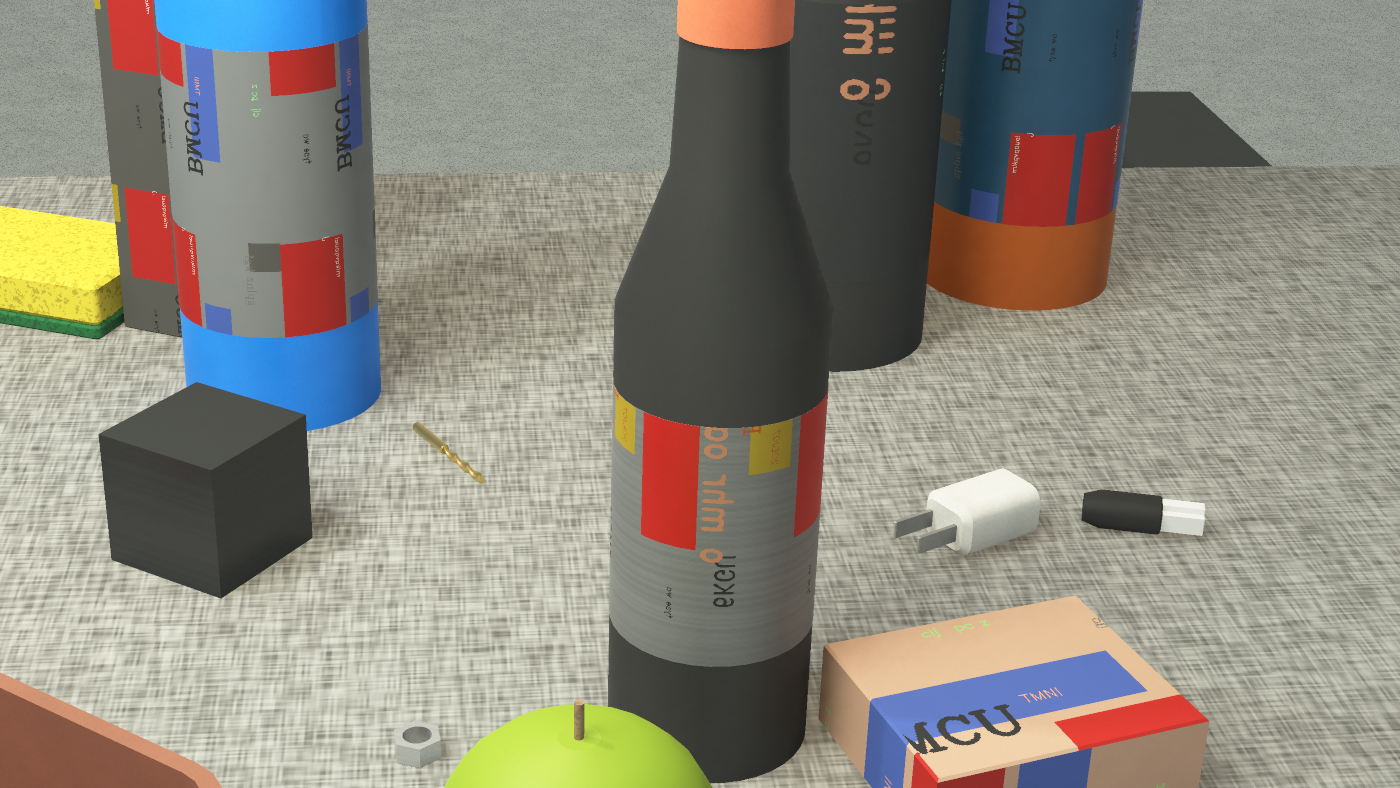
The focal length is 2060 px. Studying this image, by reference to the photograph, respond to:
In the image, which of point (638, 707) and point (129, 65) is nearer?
point (638, 707)

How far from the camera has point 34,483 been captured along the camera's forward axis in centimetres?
74.7

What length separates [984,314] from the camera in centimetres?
91.6

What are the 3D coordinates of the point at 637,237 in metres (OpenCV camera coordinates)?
(-0.030, -0.075, 0.987)

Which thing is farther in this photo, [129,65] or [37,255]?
[37,255]

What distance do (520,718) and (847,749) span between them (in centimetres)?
13.2

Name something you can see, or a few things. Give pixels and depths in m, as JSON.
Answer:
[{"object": "charger", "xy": [975, 514], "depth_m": 0.713}, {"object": "nut", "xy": [417, 744], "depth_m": 0.598}]

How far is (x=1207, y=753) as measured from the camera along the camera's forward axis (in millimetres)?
619

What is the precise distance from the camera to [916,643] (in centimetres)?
61.7

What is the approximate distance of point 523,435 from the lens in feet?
2.606

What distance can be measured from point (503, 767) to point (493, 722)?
0.422 ft

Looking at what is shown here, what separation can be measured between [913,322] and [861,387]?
0.145 ft

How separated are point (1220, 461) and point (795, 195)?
1.024ft

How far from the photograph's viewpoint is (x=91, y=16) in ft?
15.475

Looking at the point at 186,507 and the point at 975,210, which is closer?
the point at 186,507

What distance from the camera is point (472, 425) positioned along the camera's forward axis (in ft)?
2.627

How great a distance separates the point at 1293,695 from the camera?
0.649 metres

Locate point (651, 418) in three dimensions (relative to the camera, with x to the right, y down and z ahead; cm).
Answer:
(-1.3, 0.7, 55.4)
